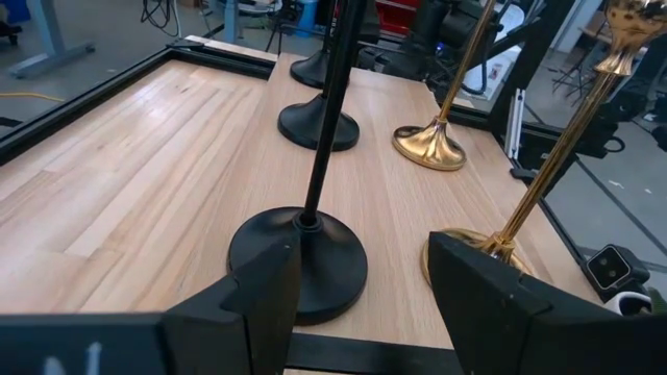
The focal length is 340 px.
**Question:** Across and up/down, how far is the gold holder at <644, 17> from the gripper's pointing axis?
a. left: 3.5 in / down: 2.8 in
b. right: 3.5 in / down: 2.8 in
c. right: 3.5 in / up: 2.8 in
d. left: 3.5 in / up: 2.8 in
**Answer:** c. right: 3.5 in / up: 2.8 in

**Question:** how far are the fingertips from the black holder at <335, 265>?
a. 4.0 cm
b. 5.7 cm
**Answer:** b. 5.7 cm

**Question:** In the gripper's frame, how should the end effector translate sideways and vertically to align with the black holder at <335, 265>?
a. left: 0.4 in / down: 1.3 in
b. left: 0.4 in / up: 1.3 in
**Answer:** a. left: 0.4 in / down: 1.3 in

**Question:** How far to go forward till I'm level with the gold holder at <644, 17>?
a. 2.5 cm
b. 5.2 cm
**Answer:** a. 2.5 cm

